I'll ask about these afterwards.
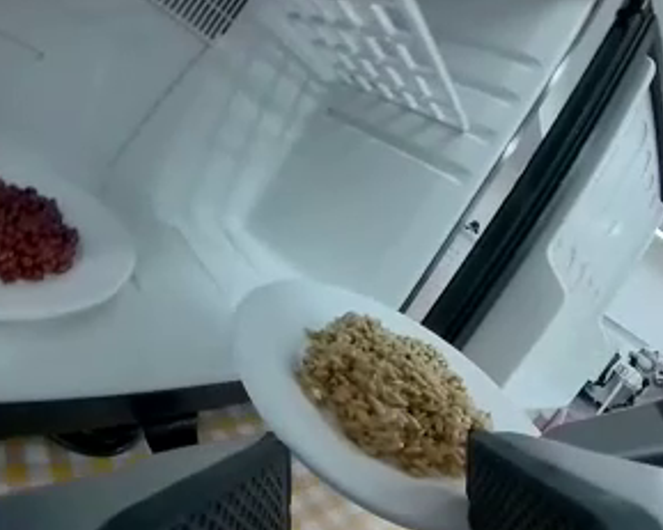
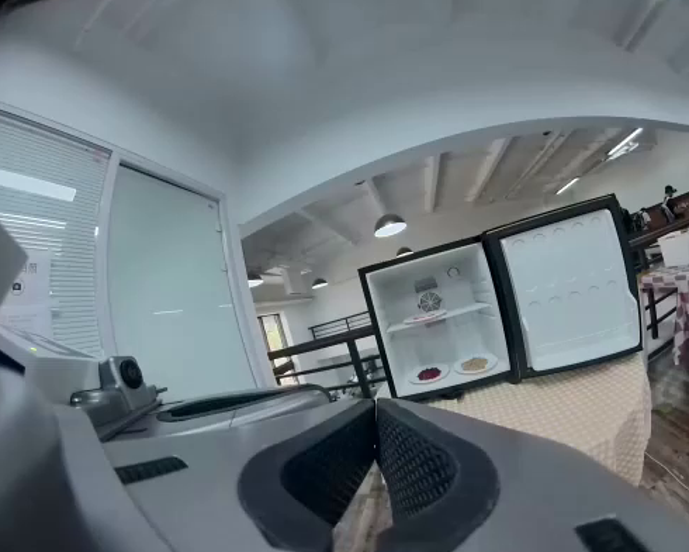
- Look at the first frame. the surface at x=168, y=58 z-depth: 24.2 cm.
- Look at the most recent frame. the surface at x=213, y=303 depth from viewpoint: 145.5 cm.
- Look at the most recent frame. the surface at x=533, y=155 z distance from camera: 309.0 cm.
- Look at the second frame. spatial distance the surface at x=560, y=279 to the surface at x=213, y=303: 187.4 cm.
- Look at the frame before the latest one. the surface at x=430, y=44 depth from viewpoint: 17.8 cm.
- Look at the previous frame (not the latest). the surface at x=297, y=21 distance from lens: 25.4 cm.
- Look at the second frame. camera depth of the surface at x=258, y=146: 193.8 cm.
